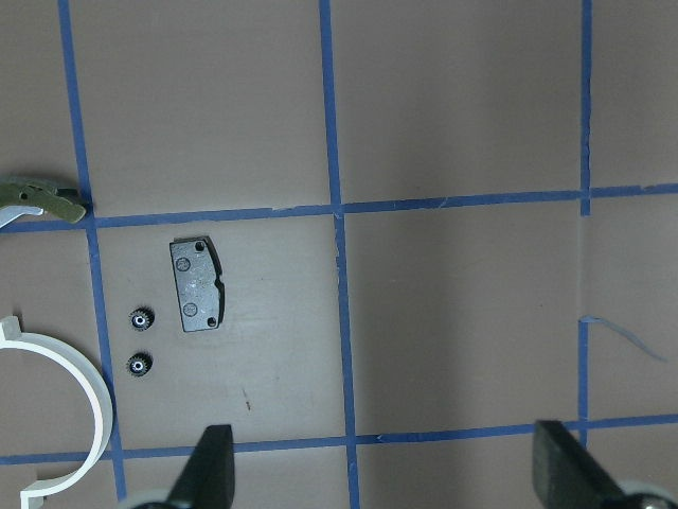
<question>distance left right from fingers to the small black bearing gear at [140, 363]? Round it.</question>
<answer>8 inches left.</answer>
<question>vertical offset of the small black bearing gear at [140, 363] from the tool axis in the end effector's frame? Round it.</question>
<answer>3 inches down.</answer>
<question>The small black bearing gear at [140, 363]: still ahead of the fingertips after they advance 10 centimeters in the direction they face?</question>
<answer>Yes.</answer>
